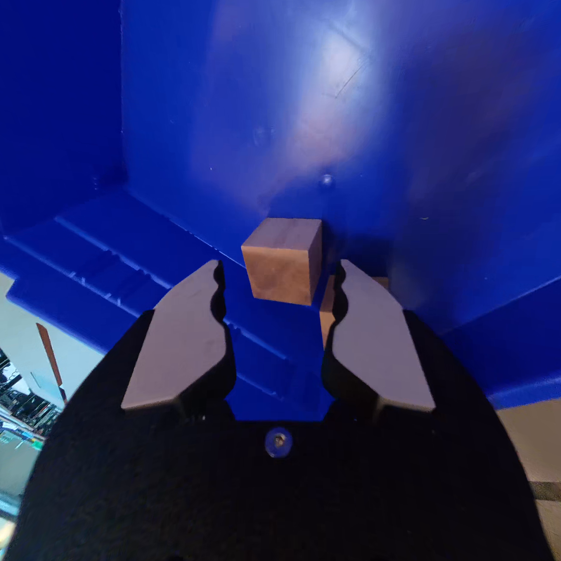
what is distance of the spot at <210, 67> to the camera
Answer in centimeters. 11.9 cm
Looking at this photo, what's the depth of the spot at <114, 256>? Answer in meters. 0.154 m
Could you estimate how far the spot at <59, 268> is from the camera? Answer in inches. 5.4 in
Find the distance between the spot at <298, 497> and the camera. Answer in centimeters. 4.2 cm
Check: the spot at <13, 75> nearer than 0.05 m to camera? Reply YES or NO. NO
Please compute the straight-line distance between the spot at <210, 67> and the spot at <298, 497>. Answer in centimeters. 17.0 cm
